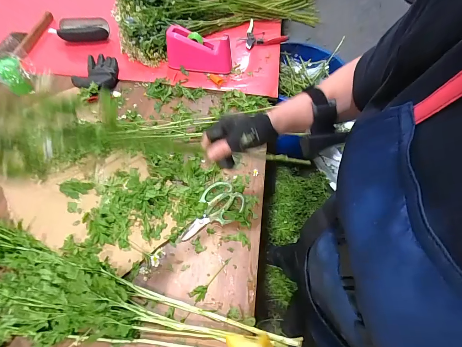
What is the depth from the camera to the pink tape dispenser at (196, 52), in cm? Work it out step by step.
Edges: (166, 46), (231, 54)
Real size parallel to the image plane: about 20.8 cm
Size in pixels = sqrt((231 - 166)^2 + (54 - 46)^2) = 65 px
Focal length: about 260 px
Depth = focal length * real size / size in pixels = 260 * 20.8 / 65 = 83.2 cm
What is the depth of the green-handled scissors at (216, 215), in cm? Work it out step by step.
Edges: (234, 187), (180, 241)
Real size parallel to the image plane: about 16.5 cm
Size in pixels = sqrt((234 - 180)^2 + (241 - 187)^2) = 76 px
Depth = focal length * real size / size in pixels = 260 * 16.5 / 76 = 56.4 cm
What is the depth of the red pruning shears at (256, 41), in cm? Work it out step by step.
Edges: (249, 21), (288, 40)
Real size parallel to the image plane: about 16.7 cm
Size in pixels = sqrt((288 - 249)^2 + (40 - 21)^2) = 43 px
Depth = focal length * real size / size in pixels = 260 * 16.7 / 43 = 101.0 cm
